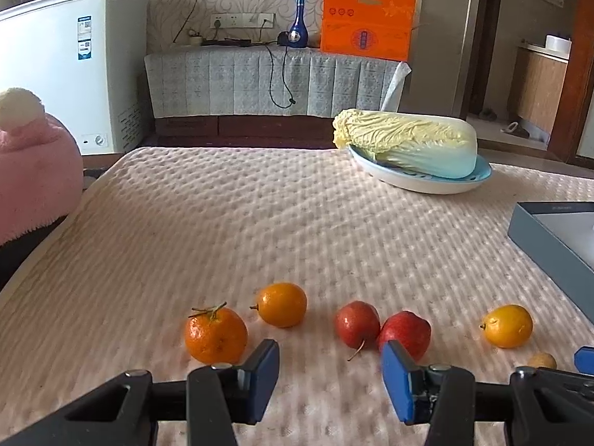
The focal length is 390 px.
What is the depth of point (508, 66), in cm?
303.0
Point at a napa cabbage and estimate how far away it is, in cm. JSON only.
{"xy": [411, 143], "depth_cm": 47.5}
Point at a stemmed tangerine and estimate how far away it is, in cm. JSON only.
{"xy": [216, 335], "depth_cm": 21.7}
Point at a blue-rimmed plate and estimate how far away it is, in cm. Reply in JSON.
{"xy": [437, 185], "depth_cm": 43.9}
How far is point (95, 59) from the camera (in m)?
1.234
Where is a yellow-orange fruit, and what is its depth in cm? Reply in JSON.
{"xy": [507, 326], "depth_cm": 25.1}
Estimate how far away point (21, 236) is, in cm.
26.1
